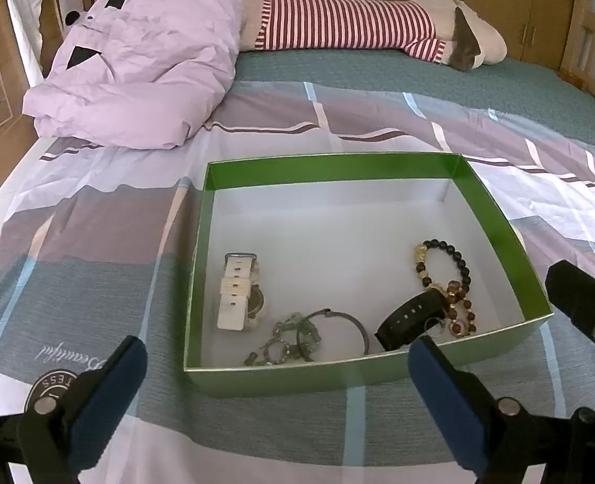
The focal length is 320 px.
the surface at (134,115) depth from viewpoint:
39.8 centimeters
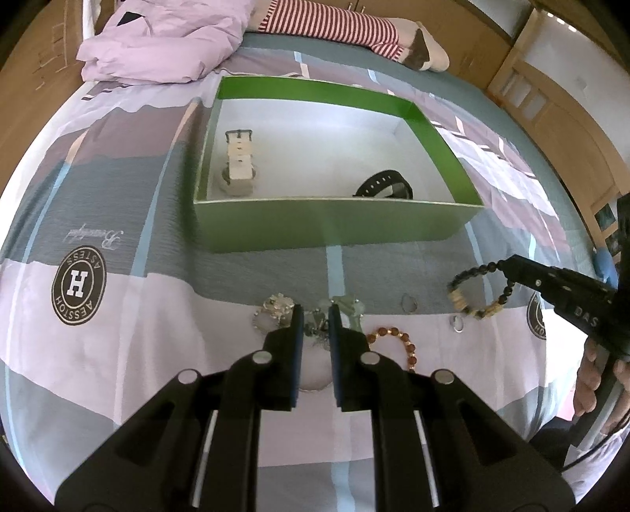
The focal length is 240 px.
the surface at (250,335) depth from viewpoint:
17.6 centimeters
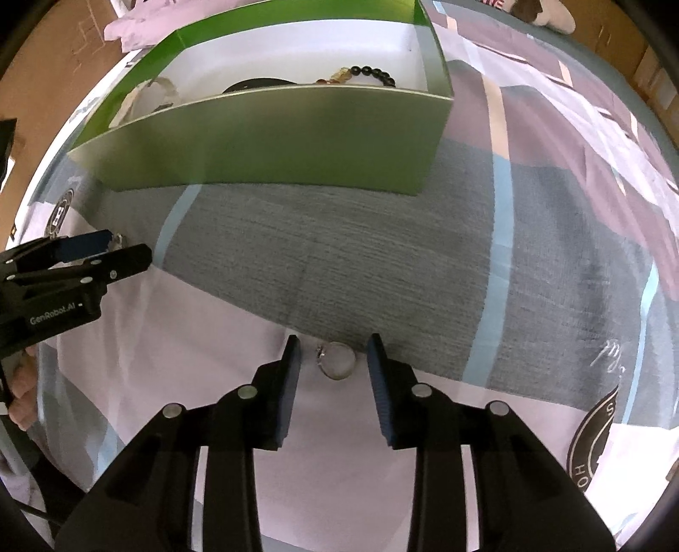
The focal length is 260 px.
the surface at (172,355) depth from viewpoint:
13.0 centimeters
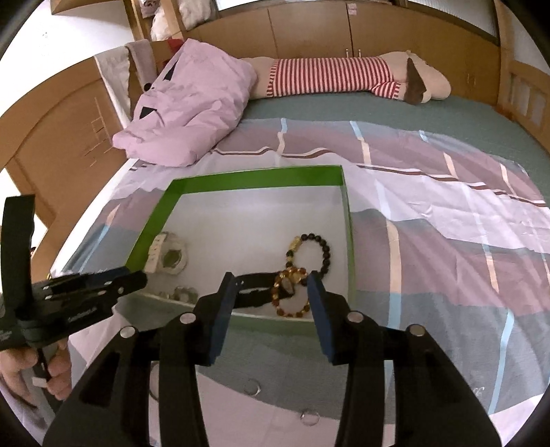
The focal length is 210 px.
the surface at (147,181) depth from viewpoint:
49.9 centimeters
